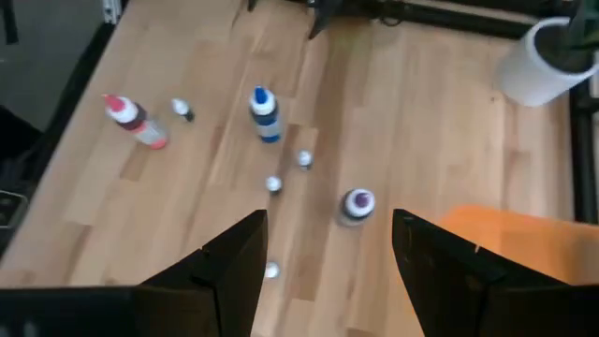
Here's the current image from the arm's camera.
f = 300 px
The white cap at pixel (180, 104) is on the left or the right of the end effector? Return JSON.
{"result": "left"}
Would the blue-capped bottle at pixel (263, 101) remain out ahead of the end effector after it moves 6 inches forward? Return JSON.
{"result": true}
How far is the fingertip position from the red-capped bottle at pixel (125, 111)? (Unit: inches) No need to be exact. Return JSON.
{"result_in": 13}
